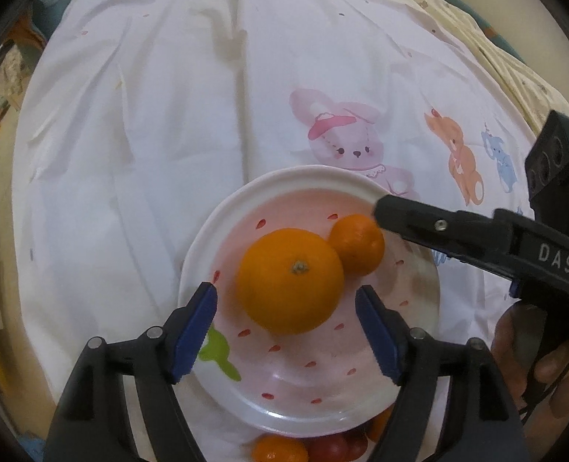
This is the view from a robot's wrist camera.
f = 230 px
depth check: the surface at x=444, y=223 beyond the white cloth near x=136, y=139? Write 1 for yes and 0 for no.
0

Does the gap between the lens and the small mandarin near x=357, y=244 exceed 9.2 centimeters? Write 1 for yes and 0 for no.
1

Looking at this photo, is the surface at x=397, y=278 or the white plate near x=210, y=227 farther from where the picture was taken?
The surface at x=397, y=278

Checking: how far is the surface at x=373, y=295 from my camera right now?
10.0 centimeters

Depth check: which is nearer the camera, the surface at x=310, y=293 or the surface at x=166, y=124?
The surface at x=310, y=293

